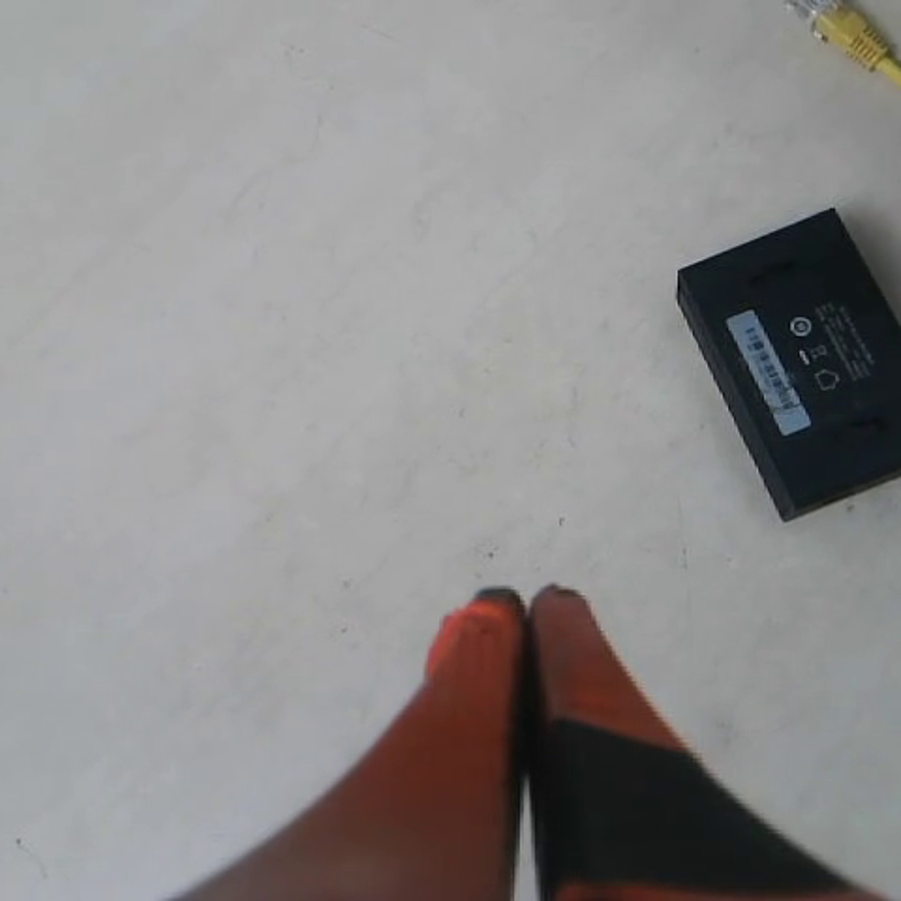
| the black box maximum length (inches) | 3.2 |
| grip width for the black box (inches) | 2.1 |
